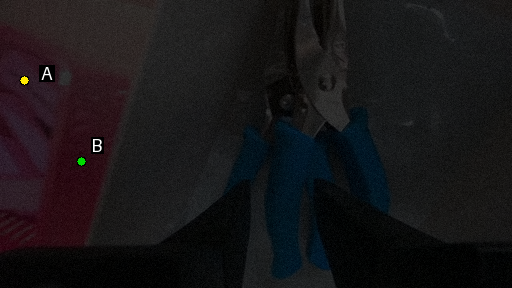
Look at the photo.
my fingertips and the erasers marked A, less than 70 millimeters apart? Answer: No
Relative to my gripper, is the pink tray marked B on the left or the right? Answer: Left
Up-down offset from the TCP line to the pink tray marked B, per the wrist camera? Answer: Up: 5 millimeters
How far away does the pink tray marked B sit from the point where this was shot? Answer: 122 millimeters
